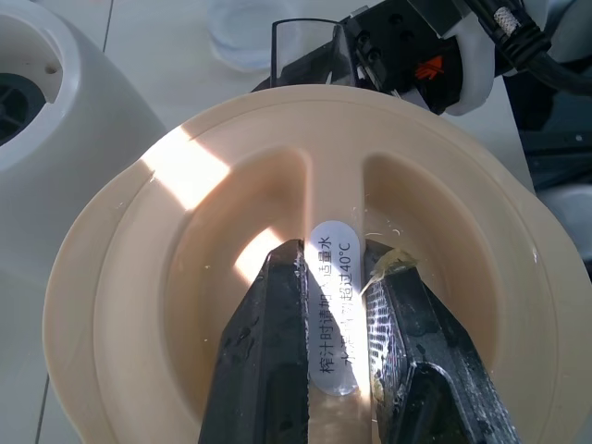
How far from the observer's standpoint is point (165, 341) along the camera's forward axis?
0.09 meters

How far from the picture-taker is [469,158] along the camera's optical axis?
113mm

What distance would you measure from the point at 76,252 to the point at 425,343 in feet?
0.31

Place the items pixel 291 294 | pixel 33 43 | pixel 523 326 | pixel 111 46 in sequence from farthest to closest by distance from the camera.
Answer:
pixel 111 46 → pixel 33 43 → pixel 523 326 → pixel 291 294

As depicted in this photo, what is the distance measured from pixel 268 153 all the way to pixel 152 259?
46mm

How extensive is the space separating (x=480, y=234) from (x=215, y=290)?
8.3 centimetres

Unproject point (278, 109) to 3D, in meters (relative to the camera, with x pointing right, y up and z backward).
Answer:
(-0.005, 0.037, -0.118)

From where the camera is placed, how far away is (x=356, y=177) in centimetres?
10.8

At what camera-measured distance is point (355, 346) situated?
0.08 meters

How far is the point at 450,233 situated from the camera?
113mm

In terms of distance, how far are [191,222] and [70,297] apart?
0.04m

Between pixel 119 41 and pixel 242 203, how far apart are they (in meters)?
0.31

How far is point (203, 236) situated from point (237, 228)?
0.01m

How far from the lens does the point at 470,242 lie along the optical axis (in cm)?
10.7

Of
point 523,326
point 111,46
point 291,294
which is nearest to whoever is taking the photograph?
point 291,294

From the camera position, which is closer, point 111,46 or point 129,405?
point 129,405

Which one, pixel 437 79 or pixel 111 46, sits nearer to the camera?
pixel 437 79

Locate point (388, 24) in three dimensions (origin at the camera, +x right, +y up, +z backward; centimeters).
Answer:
(4.5, 9.3, -16.9)

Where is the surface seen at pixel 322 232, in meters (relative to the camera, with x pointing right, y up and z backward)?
(0.008, -0.003, -0.095)

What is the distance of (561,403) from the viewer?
8.6 cm

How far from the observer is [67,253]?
10.3 centimetres

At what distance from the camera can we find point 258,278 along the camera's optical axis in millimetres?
81

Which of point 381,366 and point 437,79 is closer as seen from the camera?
point 381,366
